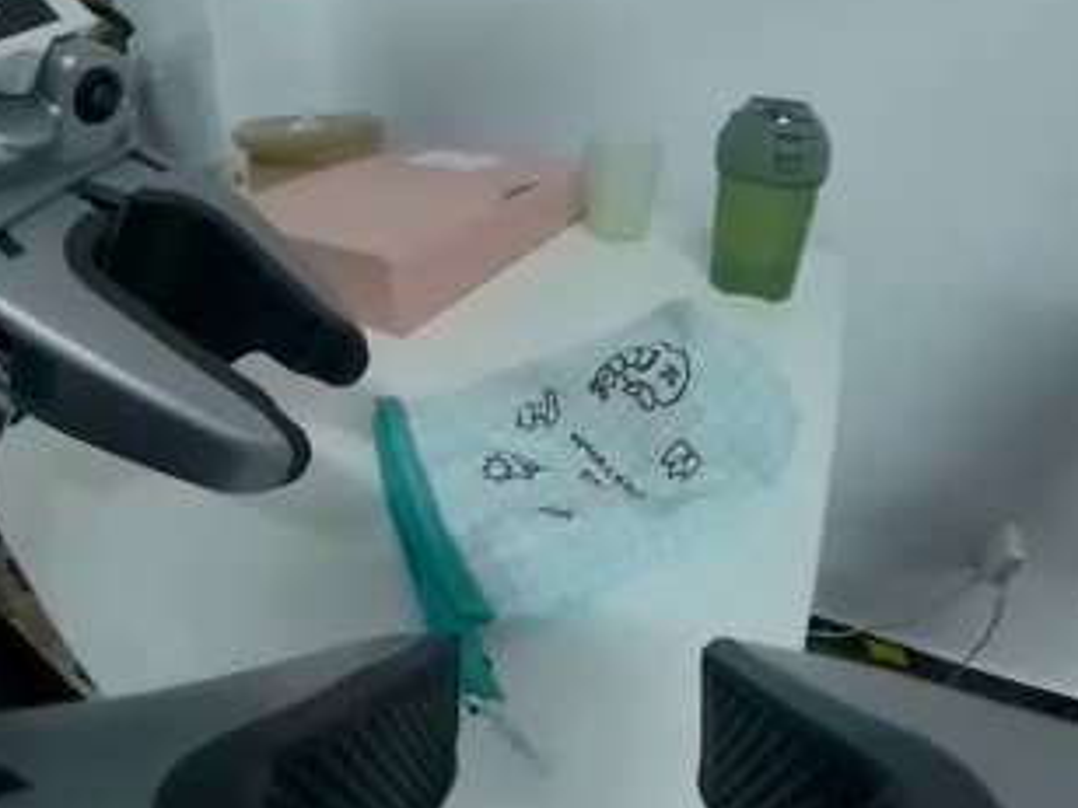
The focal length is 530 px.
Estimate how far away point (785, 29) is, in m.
0.494
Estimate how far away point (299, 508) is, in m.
0.223
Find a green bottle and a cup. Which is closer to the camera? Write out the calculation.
Green bottle: at (771, 145), depth ≈ 34.8 cm
Cup: at (621, 169), depth ≈ 47.0 cm
Compare the depths: 34.8 < 47.0
Answer: green bottle
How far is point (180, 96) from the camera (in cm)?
69.0
